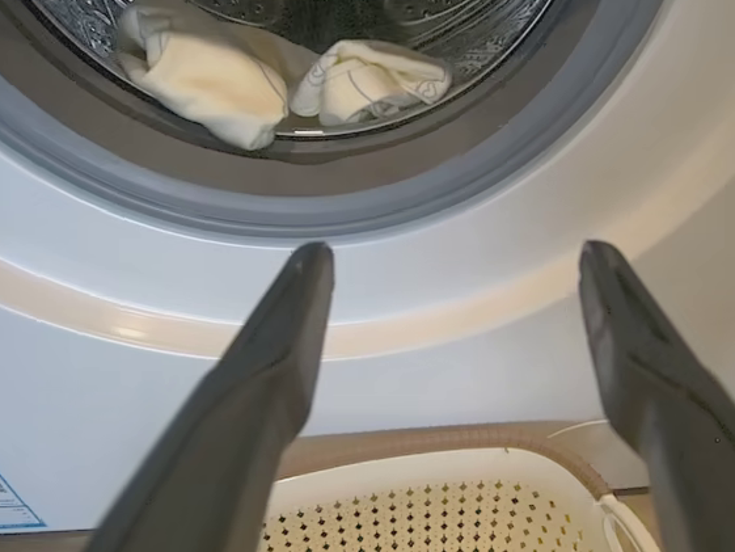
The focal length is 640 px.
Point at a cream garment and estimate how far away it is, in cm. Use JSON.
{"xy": [218, 66], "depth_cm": 35.8}
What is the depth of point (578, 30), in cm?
29.3
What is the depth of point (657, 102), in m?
0.313
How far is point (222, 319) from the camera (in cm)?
37.6
